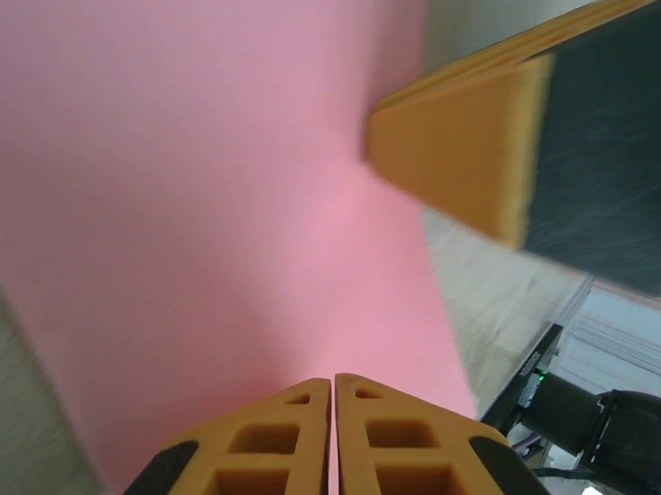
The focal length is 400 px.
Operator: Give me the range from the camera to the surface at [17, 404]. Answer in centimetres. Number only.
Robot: 6.0
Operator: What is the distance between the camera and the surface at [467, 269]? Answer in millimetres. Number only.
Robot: 184
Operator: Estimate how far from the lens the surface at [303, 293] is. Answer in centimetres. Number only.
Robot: 10.2
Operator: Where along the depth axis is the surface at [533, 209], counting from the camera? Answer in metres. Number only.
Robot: 0.076
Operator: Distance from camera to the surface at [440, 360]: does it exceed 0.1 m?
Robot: Yes.
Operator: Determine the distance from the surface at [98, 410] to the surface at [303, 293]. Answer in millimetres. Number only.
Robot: 50
